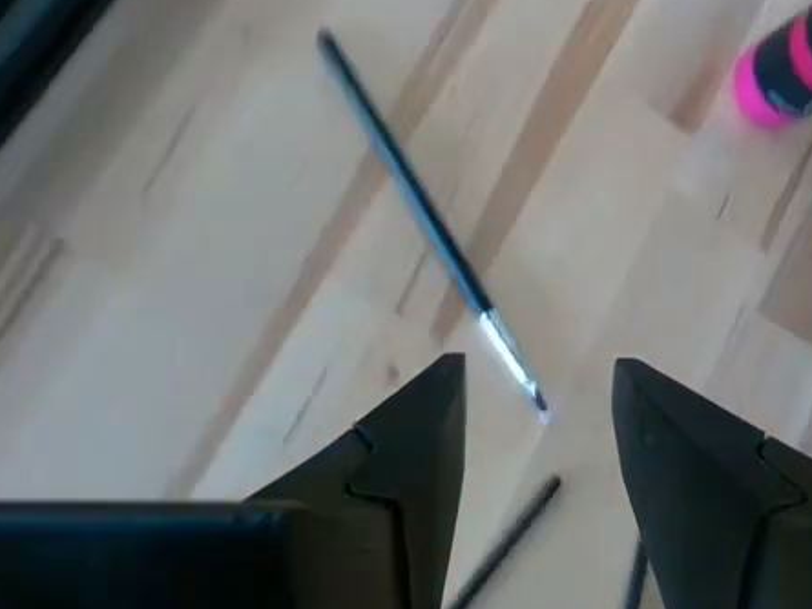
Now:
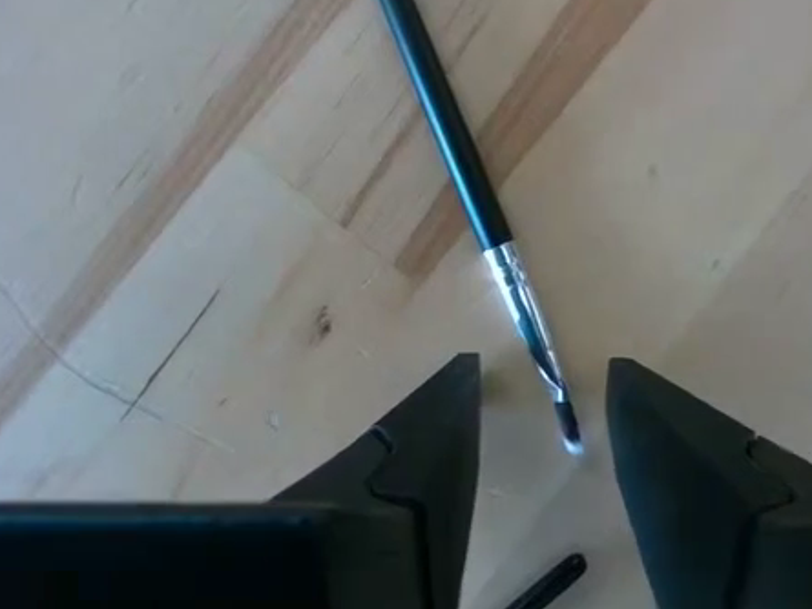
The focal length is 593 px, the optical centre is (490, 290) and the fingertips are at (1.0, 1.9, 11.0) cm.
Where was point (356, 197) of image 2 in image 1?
[402, 297]
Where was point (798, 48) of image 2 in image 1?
[623, 181]
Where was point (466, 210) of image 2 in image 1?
[466, 294]
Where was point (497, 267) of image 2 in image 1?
[487, 321]
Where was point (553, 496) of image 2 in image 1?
[534, 451]
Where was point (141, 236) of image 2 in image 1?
[279, 336]
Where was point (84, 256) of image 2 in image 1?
[245, 357]
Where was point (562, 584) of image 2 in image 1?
[547, 499]
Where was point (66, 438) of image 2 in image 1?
[247, 468]
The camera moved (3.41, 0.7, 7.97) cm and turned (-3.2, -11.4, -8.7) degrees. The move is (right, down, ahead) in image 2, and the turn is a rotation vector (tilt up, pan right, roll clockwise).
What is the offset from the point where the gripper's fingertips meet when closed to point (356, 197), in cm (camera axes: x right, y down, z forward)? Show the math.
In image 1: (402, 297)
Lens distortion: small
Without the rotation = (402, 297) rotated by (3.2, 11.4, 8.7) degrees = (523, 260)
Parallax in x = 523 - 356 = 167 px
Pixels from centre = 523 - 490 = 33 px
Depth = (focal length * move right - pixels from centre * move ahead) / parallax = (593 * 3.41 - 33 * 7.97) / 167 = (2022.13 - 263.01) / 167 = 1759.12 / 167 = 10.5 cm
Right of the camera = (x - centre x) * depth / focal length = (356 - 490) * 10.5 / 593 = -2.4 cm
Down from the camera = (y - centre y) * depth / focal length = (197 - 290) * 10.5 / 593 = -1.6 cm
From the fingertips = (right, down, depth) - fingertips = (-2.4, -1.6, 10.5) - (1.0, 1.9, 11.0) = (-3.4, -3.5, -0.5) cm
Would closing now pinch that exact spot? no
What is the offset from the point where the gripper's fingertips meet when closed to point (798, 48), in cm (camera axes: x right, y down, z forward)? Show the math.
In image 1: (623, 181)
Lens distortion: small
Without the rotation = (623, 181) rotated by (3.2, 11.4, 8.7) degrees = (776, 170)
Parallax in y = 170 - 48 = 122 px
Pixels from centre = 170 - 290 = -120 px
Depth = (focal length * move down - pixels from centre * move ahead) / parallax = (593 * 0.7 - (-120) * 7.97) / 122 = (415.1 - (-956.4)) / 122 = 1371.5 / 122 = 11.2 cm
Right of the camera = (x - centre x) * depth / focal length = (798 - 490) * 11.2 / 593 = 5.8 cm
Down from the camera = (y - centre y) * depth / focal length = (48 - 290) * 11.2 / 593 = -4.6 cm
From the fingertips = (right, down, depth) - fingertips = (5.8, -4.6, 11.2) - (1.0, 1.9, 11.0) = (4.8, -6.5, 0.2) cm
Would closing now pinch that exact spot? no
